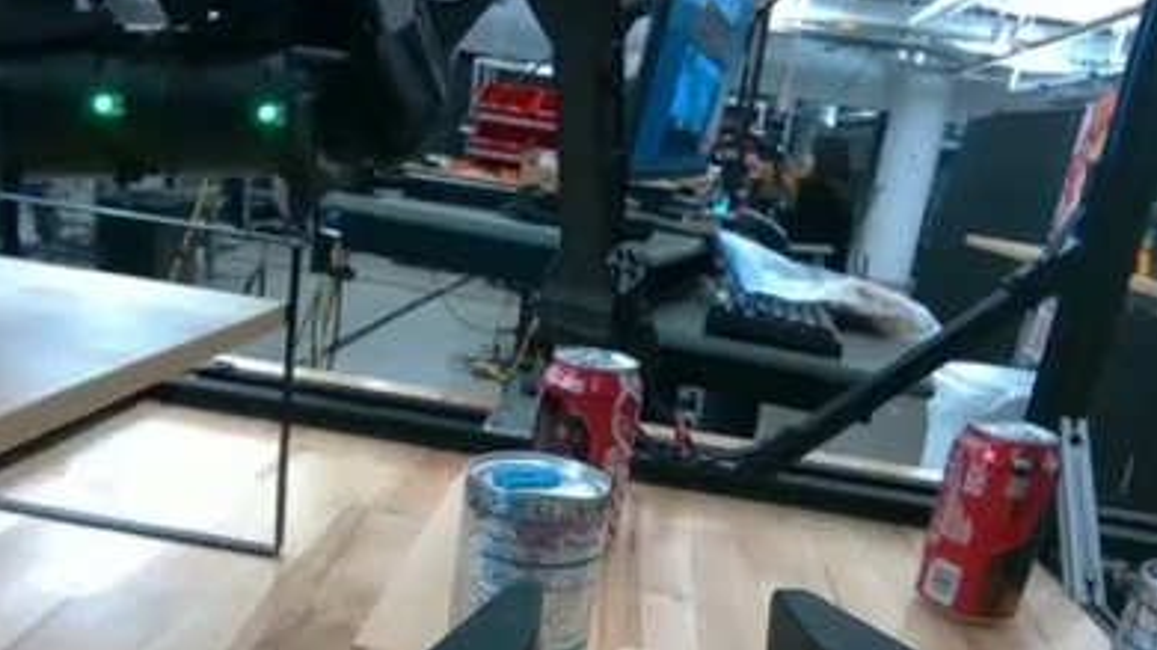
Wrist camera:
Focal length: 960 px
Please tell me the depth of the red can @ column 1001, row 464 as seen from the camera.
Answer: approximately 573 mm
